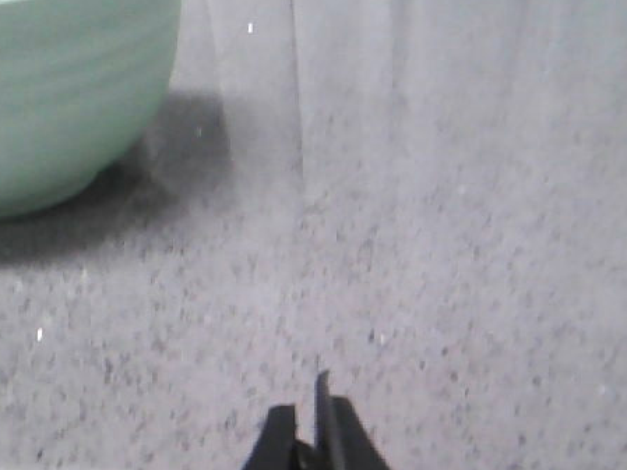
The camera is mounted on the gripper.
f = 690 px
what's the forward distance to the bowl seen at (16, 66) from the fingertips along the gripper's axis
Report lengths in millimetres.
approximately 138 millimetres
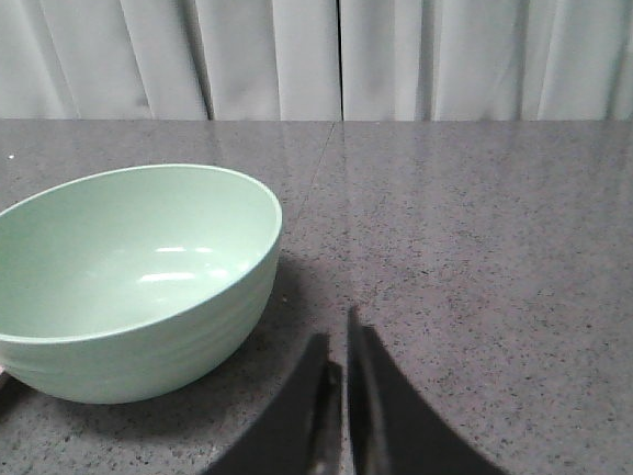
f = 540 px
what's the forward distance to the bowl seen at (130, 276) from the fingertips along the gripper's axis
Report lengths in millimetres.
approximately 285 millimetres
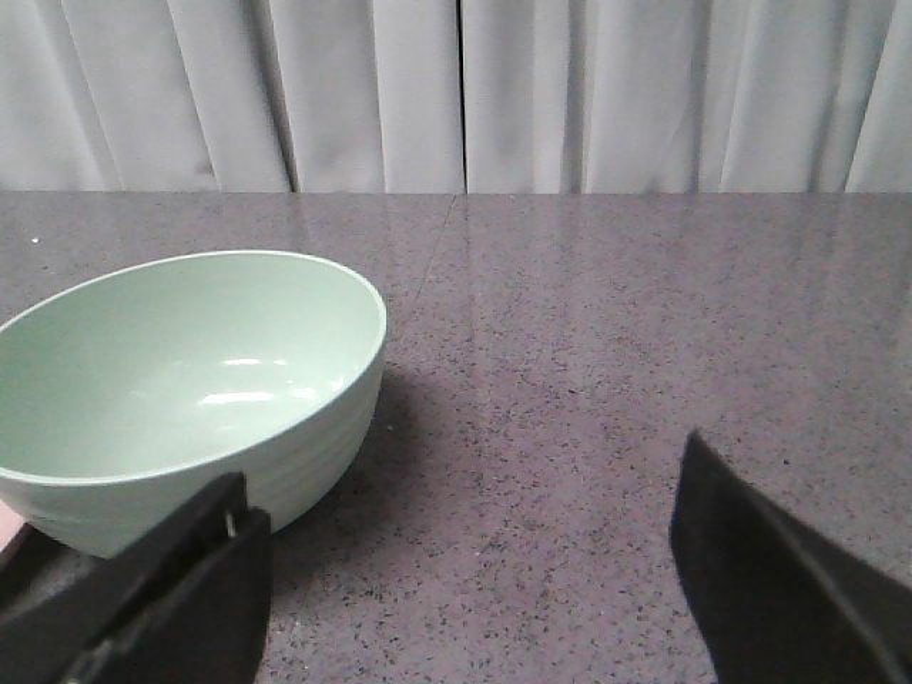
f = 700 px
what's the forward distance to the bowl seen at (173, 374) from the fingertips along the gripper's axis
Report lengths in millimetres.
approximately 289 millimetres
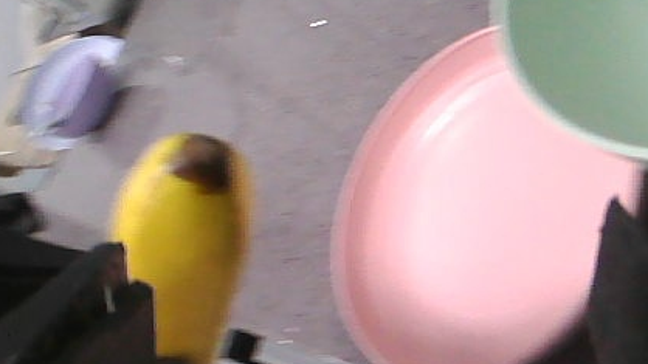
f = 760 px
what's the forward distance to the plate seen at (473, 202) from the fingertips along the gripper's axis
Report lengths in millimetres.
approximately 258 millimetres
